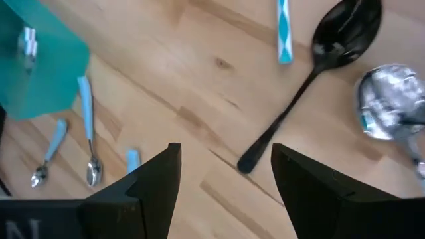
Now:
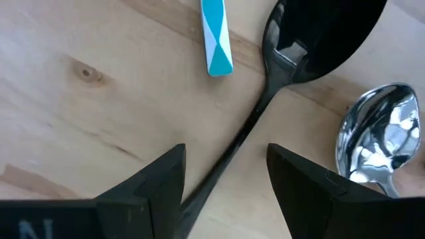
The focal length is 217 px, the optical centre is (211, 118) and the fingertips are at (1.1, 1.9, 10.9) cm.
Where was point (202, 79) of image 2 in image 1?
[276, 66]
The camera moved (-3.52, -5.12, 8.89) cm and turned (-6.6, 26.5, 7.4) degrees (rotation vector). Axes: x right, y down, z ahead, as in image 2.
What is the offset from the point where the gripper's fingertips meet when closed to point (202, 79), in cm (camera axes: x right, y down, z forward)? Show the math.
In image 1: (276, 66)
Lens distortion: small
With the camera's turn undone = (276, 66) rotated by (6.6, -26.5, -7.4) degrees = (165, 38)
Disparity in y = 38 - 79 = -41 px
Pixels from centre = 38 - 118 = -80 px
Depth = (focal length * move down - pixels from centre * move ahead) / disparity = (217 * (-5.12) - (-80) * 8.89) / (-41) = (-1111.04 - (-711.2)) / (-41) = -399.84 / (-41) = 9.8 cm
Right of the camera = (x - centre x) * depth / focal length = (202 - 211) * 9.8 / 217 = -0.4 cm
Down from the camera = (y - centre y) * depth / focal length = (79 - 118) * 9.8 / 217 = -1.8 cm
Offset = (right, down, depth) - fingertips = (-0.4, -1.8, 9.8) - (1.1, 1.9, 10.9) = (-1.5, -3.7, -1.1) cm
Between the fingers? no
